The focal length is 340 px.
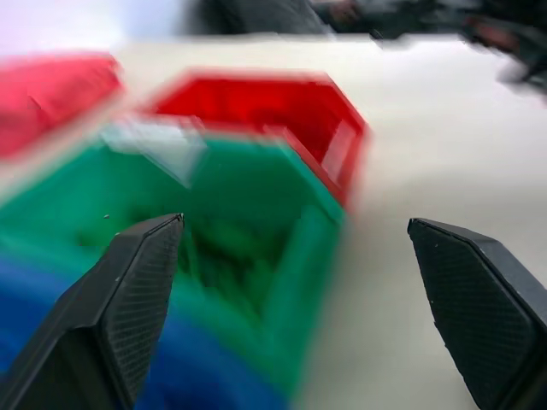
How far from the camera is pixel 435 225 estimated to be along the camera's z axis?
90 millimetres

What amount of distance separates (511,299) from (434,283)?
0.026 metres

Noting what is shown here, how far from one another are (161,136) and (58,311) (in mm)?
193

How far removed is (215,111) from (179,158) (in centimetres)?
12.7

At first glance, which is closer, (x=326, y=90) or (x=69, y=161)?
(x=69, y=161)

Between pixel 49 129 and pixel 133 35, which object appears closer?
pixel 49 129

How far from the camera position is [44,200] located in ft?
0.632

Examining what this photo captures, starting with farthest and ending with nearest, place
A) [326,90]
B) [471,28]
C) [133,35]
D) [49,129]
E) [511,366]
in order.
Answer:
[133,35], [49,129], [326,90], [471,28], [511,366]

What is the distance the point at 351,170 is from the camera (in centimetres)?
26.4

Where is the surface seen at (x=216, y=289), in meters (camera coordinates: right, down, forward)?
(-0.035, 0.053, 0.211)

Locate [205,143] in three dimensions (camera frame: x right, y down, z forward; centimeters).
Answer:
(-4.3, -4.0, 21.8)

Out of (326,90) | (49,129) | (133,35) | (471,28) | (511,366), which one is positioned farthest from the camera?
(133,35)

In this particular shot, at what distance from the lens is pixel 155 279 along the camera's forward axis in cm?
7.8

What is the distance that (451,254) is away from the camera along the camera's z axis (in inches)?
3.11

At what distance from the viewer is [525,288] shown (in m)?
0.061

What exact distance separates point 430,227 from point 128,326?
0.078 meters

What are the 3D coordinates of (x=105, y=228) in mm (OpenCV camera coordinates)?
(-111, 15, 223)

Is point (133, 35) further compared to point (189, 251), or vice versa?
point (133, 35)

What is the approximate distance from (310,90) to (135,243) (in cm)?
25.8

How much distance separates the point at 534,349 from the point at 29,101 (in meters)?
0.497

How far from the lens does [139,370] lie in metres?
0.068

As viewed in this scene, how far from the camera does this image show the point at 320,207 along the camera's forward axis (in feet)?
0.690

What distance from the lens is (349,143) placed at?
28.5 centimetres
